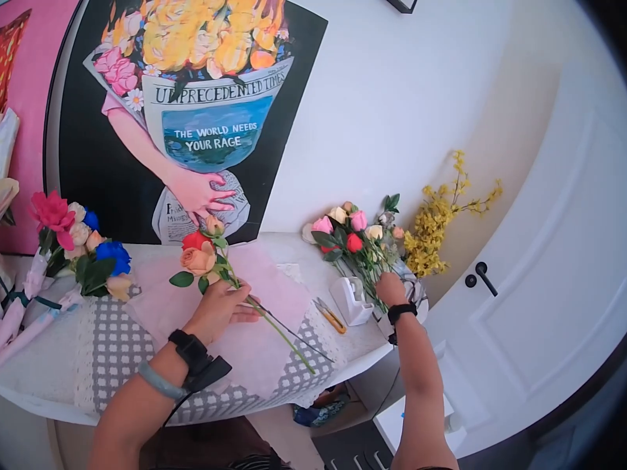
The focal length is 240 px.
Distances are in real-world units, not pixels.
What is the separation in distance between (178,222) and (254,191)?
0.575 feet

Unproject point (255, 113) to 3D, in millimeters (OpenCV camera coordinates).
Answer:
(-103, -226, 398)

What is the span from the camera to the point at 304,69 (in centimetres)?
38.9

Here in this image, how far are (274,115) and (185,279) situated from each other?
33.3 cm

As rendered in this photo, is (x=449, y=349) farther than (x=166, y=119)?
Yes

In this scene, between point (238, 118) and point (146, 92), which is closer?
point (146, 92)

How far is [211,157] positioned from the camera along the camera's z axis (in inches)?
15.84

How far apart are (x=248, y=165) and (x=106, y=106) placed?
306mm

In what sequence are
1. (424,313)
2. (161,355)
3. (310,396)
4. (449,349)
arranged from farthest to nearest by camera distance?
(449,349), (424,313), (310,396), (161,355)

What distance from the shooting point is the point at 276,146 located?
1.493ft

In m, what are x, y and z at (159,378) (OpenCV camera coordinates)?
(-0.182, 0.181, 0.212)

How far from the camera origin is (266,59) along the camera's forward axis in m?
0.34

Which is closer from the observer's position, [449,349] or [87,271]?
[87,271]

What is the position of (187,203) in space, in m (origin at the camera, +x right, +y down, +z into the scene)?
(-0.248, -0.063, 0.429)

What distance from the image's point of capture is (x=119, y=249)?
274 mm

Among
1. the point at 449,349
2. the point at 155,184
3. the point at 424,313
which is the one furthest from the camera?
the point at 449,349

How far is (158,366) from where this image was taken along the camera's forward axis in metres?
0.22

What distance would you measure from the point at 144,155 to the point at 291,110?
0.29 meters

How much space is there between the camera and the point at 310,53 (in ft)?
1.22

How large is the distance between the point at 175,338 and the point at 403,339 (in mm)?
382

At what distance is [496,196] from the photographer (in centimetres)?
74.0

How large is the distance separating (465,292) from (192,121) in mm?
1002

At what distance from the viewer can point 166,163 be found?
0.36m
